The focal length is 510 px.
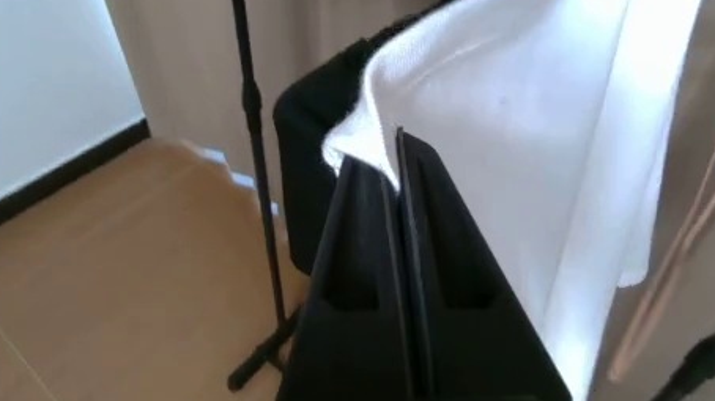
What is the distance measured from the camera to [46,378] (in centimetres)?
132.4

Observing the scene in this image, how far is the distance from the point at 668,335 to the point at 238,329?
3.429 feet

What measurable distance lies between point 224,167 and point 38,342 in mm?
740

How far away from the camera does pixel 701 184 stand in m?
0.759

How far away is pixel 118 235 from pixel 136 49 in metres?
0.592

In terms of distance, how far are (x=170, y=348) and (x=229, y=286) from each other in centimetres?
23.6

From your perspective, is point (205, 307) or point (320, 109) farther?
point (205, 307)

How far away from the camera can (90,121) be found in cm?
165.0

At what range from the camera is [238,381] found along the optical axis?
135.3cm

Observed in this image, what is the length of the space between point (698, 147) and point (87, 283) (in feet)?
5.023

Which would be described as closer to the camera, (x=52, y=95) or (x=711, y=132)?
(x=711, y=132)

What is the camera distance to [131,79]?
1711mm

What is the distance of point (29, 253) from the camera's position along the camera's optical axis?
1.556 meters

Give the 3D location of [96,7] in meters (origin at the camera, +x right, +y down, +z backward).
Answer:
(-0.756, -0.564, -1.457)

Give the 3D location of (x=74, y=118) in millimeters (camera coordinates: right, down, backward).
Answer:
(-886, -258, -1594)

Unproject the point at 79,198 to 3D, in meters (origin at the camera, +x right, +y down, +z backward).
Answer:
(-0.932, -0.007, -1.722)

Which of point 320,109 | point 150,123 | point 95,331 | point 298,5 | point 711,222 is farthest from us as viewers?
point 150,123

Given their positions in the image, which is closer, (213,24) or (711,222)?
(711,222)

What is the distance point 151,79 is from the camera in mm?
1652

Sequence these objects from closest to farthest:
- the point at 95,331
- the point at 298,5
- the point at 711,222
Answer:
1. the point at 711,222
2. the point at 298,5
3. the point at 95,331

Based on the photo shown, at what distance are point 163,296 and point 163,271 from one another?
9.0 centimetres

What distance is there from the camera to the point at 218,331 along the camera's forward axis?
146.1 cm

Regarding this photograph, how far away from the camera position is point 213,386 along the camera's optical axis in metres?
1.356
